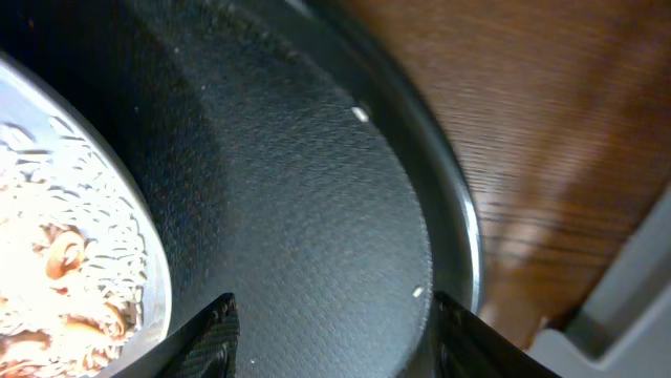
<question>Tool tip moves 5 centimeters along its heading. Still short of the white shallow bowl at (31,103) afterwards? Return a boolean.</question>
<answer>false</answer>
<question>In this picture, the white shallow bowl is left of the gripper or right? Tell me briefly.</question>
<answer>Easy: left.</answer>
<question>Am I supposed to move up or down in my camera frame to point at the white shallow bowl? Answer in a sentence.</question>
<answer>I'd say up.</answer>
